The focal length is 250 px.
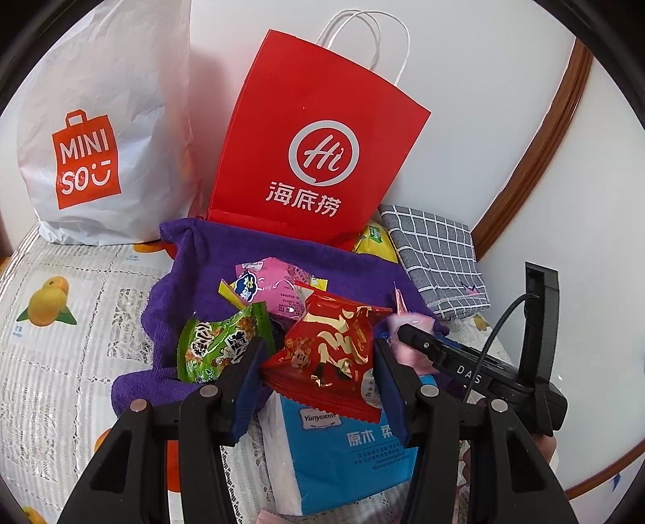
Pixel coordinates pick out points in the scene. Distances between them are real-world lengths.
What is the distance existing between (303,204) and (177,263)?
0.170 metres

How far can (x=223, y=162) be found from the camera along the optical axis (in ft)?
0.778

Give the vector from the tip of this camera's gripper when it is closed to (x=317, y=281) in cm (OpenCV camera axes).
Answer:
(0.0, -3.3, 13.6)

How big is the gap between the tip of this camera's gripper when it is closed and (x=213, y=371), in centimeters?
8.3

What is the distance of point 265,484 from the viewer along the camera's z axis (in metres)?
0.134

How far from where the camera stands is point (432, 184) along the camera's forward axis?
46.8 centimetres

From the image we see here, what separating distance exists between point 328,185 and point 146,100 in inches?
9.04

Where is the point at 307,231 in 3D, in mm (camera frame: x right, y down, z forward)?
(-14, -66, 336)

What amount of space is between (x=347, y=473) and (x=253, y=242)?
266 mm

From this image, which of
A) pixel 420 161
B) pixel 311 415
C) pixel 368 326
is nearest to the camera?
pixel 368 326

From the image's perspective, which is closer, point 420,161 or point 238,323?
point 238,323

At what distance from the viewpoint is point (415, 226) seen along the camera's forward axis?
0.459 metres

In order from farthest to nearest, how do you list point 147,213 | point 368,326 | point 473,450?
point 147,213
point 368,326
point 473,450

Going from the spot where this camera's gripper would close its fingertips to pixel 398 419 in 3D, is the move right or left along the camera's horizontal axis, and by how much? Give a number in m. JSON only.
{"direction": "right", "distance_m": 0.027}

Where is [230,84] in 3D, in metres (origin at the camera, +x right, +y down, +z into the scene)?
(-0.118, -0.264, 0.241)

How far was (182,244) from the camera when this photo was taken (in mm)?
231

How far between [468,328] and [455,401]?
0.456 m

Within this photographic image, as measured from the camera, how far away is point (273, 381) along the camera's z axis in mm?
97

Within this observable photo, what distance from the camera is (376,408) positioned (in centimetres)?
9.3

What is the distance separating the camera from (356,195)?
31.3 cm

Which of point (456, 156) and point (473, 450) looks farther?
point (456, 156)

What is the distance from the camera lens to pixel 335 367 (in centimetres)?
9.6

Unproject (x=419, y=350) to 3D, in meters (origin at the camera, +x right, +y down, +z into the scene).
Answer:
(0.093, 0.064, 0.207)

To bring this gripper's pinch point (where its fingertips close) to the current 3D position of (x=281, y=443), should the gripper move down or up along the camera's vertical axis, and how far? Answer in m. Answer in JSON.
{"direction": "down", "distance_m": 0.063}

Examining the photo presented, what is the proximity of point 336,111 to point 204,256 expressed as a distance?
22.1cm

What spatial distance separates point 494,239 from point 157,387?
80.1cm

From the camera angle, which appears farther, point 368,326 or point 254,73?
point 254,73
